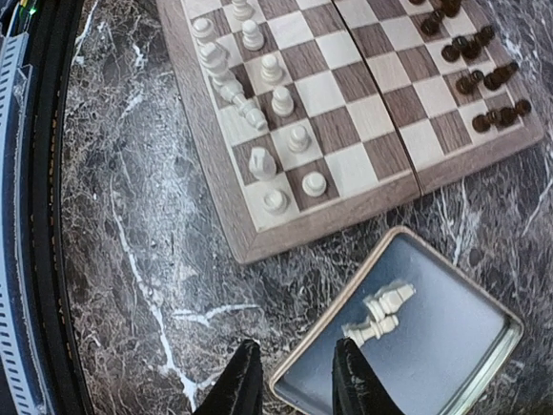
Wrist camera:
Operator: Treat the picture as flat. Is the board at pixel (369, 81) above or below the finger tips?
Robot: above
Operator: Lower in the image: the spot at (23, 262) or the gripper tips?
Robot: the gripper tips
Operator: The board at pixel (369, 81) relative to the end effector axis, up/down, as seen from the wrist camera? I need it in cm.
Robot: up 5.8 cm
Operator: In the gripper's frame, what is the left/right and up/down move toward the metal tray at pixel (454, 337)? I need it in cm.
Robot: right 13.6 cm / down 13.3 cm
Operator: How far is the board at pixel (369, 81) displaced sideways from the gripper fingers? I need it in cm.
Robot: right 5.5 cm
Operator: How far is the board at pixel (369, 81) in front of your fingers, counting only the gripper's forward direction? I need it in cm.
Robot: 18.7 cm
